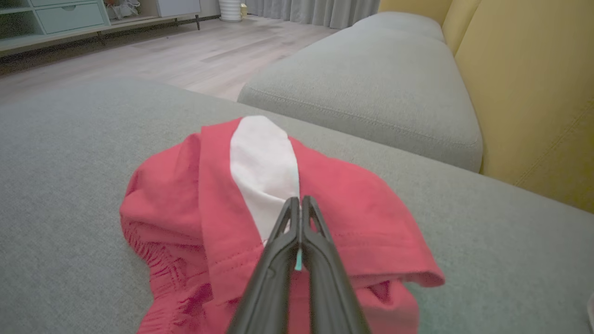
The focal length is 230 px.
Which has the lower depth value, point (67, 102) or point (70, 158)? point (70, 158)
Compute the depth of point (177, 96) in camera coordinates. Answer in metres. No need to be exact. 0.37
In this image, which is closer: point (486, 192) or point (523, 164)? point (486, 192)
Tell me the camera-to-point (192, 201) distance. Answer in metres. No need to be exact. 0.14
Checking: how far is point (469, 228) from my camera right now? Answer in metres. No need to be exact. 0.20
